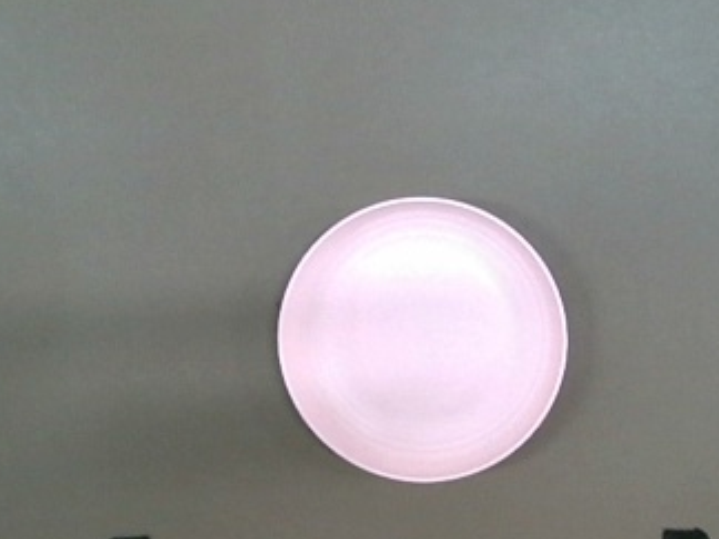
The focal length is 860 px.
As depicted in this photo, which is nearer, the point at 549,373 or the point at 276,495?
the point at 549,373

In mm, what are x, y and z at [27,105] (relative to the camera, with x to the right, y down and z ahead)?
(-230, -115, 627)

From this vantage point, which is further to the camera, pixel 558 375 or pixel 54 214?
pixel 54 214

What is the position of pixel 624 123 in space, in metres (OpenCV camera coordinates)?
(0.180, -0.099, 0.564)

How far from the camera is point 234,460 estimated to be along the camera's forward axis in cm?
63.6

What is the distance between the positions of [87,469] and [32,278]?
14.3 centimetres

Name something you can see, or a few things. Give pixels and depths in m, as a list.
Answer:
- pale pink plate (420, 338): 0.600 m

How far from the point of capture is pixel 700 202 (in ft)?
1.845

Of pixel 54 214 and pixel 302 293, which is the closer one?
pixel 302 293

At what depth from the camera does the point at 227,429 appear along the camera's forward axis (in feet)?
2.080

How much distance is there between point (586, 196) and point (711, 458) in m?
0.205

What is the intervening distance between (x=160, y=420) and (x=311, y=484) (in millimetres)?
118

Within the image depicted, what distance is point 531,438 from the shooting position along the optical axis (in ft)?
1.969

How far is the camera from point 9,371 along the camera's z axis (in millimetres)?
654

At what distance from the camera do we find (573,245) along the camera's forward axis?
57.9 cm

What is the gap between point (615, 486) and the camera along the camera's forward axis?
0.595m

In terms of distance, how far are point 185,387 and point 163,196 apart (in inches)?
5.37

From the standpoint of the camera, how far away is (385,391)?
607 mm
